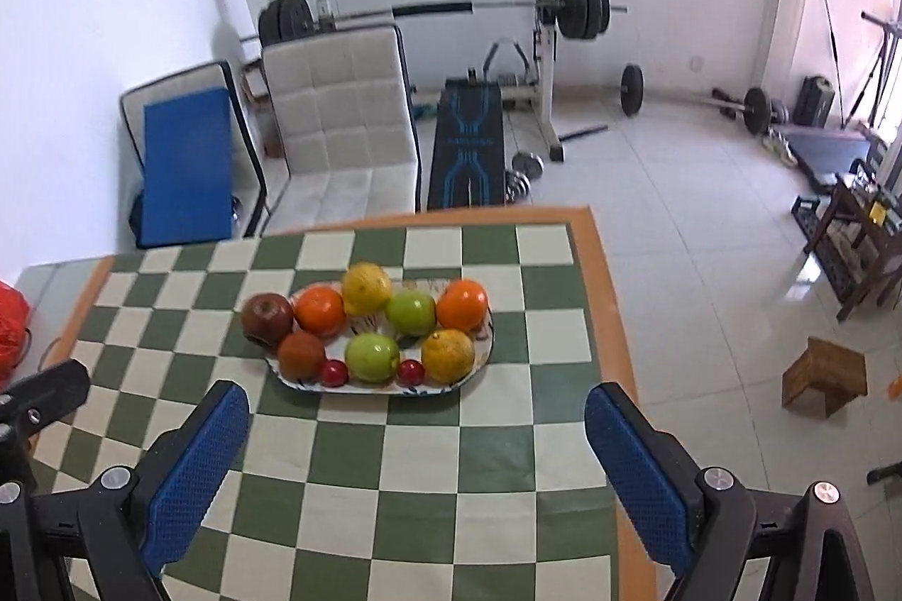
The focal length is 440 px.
**Question:** To grasp the dark red pomegranate @ (267, 318), what opening width is needed?
**Answer:** 2.5 inches

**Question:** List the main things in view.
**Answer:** A plate of assorted fruit on a table with a checkered cover, two gripper fingers, white chairs, a blue panel, a workout bench, barbells, dumbbells and a small wooden stool.

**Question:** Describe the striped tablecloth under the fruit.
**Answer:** It's checkered, not striped.

**Question:** What's the camera depth reading for the white oval plate @ (486, 350)?
**Answer:** 18.9 inches

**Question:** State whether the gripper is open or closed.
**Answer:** Open.

